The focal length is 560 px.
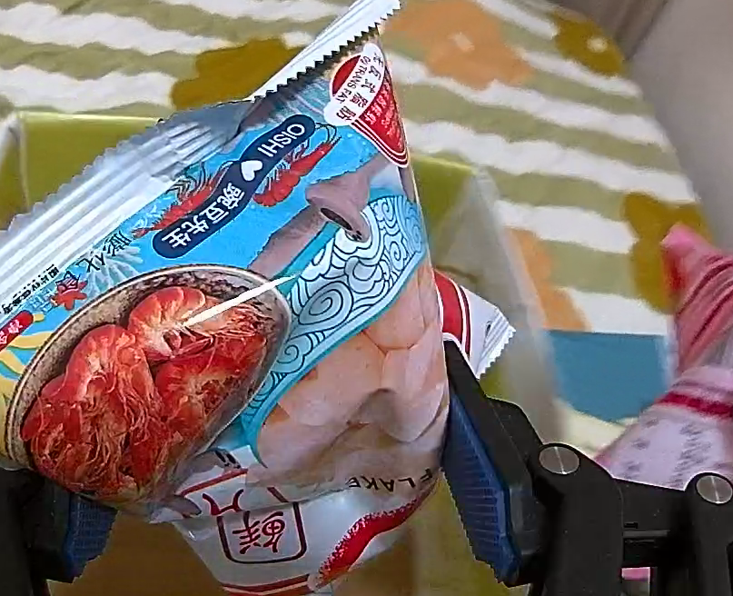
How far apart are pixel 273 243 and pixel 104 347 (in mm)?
28

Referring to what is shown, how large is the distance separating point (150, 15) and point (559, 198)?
67.1 centimetres

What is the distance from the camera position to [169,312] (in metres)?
0.071

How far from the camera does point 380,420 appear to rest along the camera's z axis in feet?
0.311

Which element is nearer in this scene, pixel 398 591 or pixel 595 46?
pixel 398 591

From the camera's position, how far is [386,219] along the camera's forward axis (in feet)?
0.292

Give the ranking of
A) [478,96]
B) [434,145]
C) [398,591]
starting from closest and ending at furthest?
[398,591] < [434,145] < [478,96]

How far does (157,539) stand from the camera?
10.20 inches

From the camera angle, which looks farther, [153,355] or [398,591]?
[398,591]

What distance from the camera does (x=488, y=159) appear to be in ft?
2.626

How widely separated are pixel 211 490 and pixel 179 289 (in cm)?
3.8

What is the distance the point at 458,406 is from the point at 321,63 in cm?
6.7

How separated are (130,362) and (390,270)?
0.042 meters

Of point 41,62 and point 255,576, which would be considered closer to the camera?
point 255,576

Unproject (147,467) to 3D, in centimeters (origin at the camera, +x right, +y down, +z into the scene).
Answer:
(-3.0, 2.5, 7.2)

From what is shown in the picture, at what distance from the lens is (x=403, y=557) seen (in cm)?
30.4

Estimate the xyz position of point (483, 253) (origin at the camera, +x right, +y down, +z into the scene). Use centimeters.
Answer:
(6.2, -2.3, 29.1)

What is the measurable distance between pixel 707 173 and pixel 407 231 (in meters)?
1.255

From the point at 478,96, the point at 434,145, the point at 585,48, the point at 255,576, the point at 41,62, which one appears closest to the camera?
the point at 255,576

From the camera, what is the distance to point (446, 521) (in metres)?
0.292

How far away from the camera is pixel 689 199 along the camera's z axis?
0.919m

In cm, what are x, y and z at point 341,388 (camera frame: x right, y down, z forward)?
(-0.4, 1.4, 8.8)

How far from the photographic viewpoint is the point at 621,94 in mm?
1029
